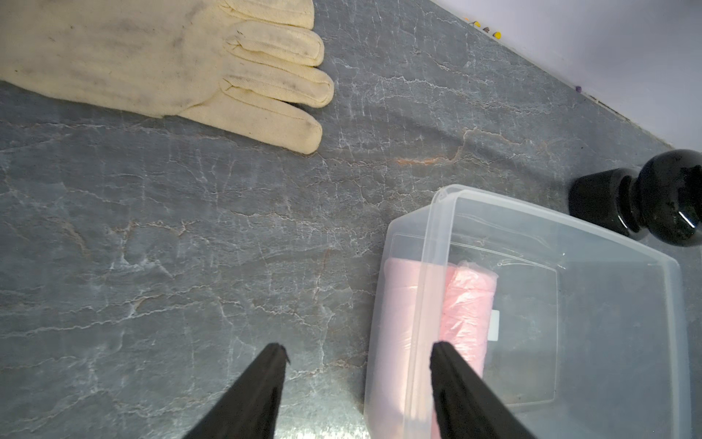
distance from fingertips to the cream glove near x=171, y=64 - 21.7 centimeters
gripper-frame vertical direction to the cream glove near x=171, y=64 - up
